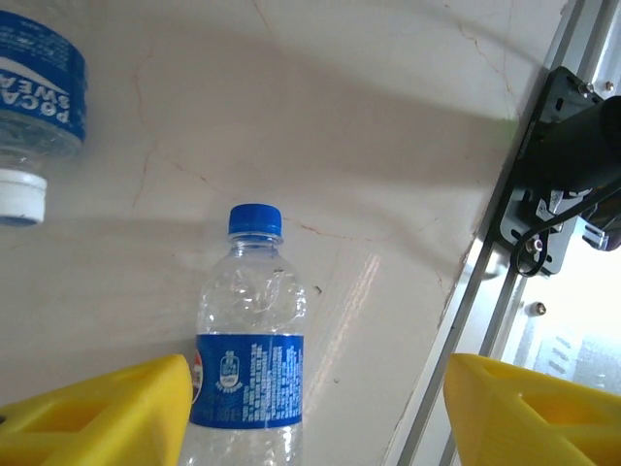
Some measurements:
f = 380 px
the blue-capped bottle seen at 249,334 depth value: 17.6 cm
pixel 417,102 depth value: 30.8 cm
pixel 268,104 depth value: 26.5 cm
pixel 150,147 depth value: 23.4 cm
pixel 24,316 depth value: 19.7 cm
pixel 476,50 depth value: 34.1 cm
